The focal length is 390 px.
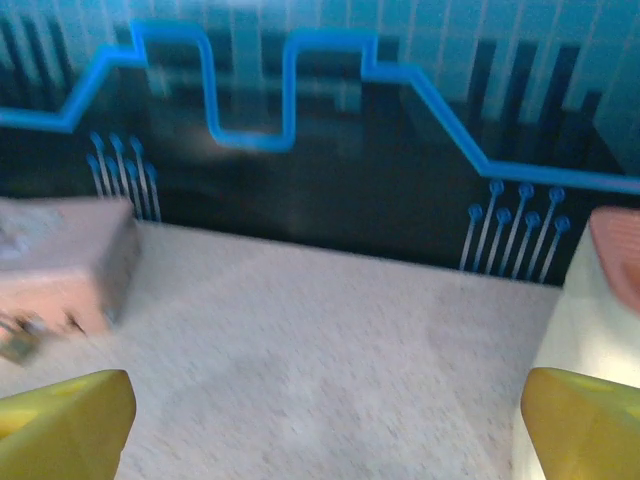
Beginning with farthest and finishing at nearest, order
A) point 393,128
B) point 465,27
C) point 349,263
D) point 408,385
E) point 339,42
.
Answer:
point 349,263, point 393,128, point 339,42, point 465,27, point 408,385

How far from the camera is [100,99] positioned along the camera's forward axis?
1.943 ft

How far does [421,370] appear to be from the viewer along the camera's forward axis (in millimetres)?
400

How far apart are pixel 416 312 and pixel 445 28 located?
332 mm

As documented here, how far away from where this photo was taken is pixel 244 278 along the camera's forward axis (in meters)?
0.527

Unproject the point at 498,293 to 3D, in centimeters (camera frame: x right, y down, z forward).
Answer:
(23.5, 6.6, 51.8)

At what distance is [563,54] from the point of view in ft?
1.396

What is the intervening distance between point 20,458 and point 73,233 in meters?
0.453

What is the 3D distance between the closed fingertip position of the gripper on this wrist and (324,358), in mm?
329

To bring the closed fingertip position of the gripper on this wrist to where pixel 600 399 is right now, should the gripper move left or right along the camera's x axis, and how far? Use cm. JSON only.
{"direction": "right", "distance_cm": 5.1}

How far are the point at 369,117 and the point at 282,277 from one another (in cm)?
24.1

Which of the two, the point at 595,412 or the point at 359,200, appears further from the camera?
the point at 359,200

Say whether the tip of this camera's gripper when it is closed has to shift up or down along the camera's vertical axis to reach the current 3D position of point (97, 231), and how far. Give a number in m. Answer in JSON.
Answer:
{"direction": "up", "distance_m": 0.049}

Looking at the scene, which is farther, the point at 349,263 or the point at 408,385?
the point at 349,263

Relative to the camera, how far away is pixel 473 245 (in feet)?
1.835

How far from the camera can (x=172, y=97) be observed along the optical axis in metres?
0.562

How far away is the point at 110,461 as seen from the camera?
8.6 cm

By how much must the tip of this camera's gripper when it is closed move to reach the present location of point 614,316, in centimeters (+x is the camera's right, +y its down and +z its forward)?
(14.1, 0.1, 9.5)

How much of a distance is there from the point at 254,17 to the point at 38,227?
0.363 m

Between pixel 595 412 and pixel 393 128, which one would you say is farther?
pixel 393 128

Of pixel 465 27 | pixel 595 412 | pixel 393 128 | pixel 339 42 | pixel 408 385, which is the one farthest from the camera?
pixel 393 128

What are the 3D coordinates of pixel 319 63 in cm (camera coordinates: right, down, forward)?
(-0.2, -22.8, 49.3)

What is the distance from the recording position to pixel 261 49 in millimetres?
502

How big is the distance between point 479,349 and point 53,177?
73.6 cm

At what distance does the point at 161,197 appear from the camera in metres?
0.650

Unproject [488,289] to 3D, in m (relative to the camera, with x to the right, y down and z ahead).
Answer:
(0.224, 0.061, 0.523)
